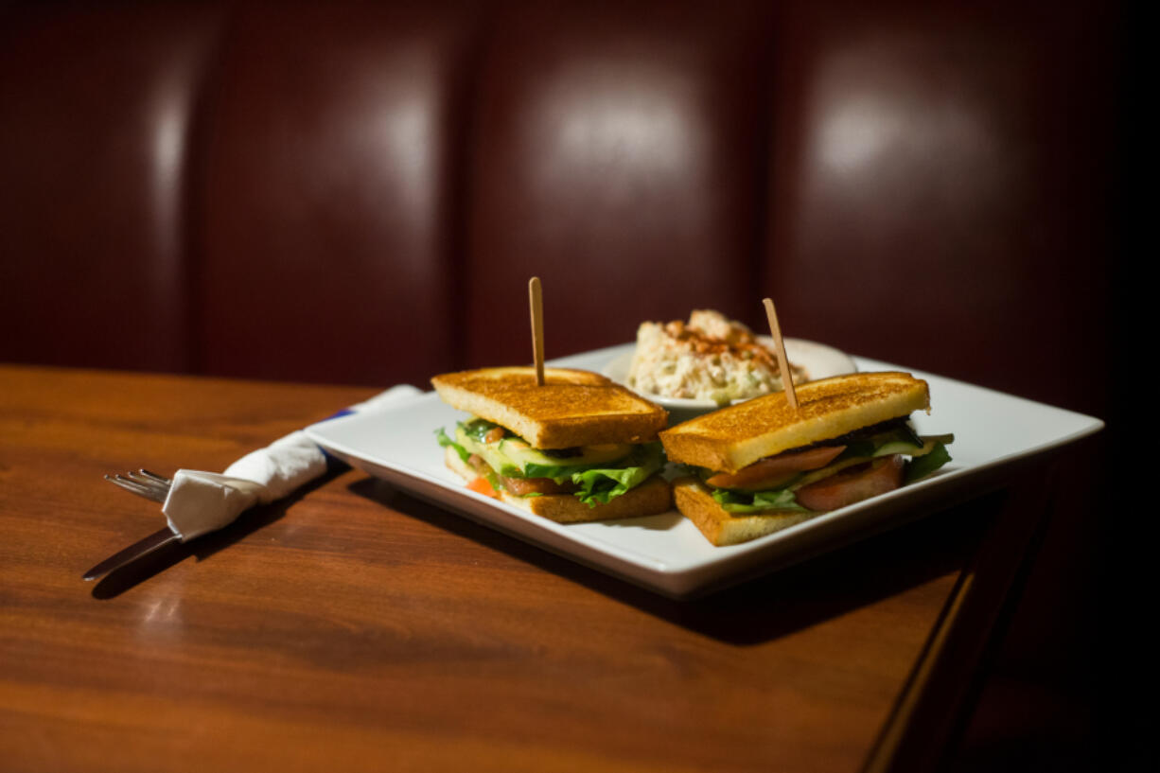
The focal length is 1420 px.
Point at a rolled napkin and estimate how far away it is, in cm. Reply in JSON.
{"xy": [254, 477], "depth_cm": 61.6}
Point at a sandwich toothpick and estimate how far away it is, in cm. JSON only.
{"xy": [781, 354], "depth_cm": 61.3}
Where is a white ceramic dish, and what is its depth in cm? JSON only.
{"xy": [672, 536], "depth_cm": 57.3}
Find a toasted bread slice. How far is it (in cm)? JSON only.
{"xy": [790, 425], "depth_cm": 57.6}
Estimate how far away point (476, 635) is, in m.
0.508
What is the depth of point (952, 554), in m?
0.567
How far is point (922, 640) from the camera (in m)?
0.504
